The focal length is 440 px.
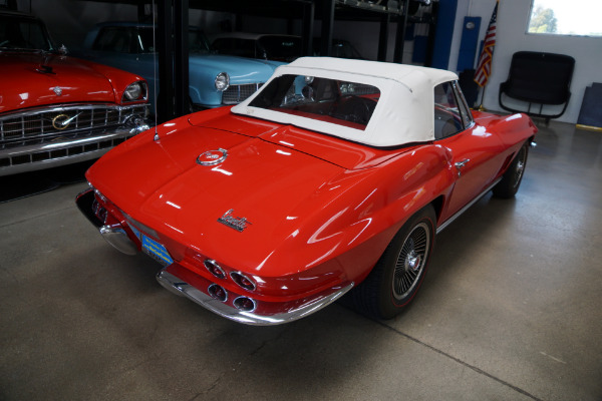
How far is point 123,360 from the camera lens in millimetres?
1822

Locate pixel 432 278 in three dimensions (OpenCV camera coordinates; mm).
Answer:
(780, 460, 2600)

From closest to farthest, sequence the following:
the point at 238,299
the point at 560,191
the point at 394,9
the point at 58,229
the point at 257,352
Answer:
the point at 238,299 → the point at 257,352 → the point at 58,229 → the point at 560,191 → the point at 394,9

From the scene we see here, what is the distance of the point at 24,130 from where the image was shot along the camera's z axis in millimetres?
3236

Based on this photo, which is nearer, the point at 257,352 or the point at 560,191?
the point at 257,352

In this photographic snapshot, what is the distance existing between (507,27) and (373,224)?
950 cm

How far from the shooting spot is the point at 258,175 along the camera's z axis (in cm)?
193

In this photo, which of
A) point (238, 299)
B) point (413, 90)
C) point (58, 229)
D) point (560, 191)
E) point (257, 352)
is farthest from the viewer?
point (560, 191)

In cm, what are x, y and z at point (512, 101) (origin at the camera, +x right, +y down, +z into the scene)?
(455, -213, 948)

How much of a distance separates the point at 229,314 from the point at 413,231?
39.5 inches

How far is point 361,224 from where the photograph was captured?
1.71 meters

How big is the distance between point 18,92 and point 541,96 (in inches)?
350

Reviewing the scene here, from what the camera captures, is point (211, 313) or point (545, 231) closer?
point (211, 313)

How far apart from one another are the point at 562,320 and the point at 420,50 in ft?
32.1

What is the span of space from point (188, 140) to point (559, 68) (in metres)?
8.67

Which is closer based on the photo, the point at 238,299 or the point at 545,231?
the point at 238,299

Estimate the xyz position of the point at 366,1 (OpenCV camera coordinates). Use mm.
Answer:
(1008, -3056, 6746)

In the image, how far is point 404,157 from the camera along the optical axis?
203 cm

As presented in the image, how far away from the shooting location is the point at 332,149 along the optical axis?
216 centimetres

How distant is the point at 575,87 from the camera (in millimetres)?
8781

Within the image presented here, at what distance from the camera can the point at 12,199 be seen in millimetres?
3312

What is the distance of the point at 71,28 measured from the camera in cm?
809

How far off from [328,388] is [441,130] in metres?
1.64
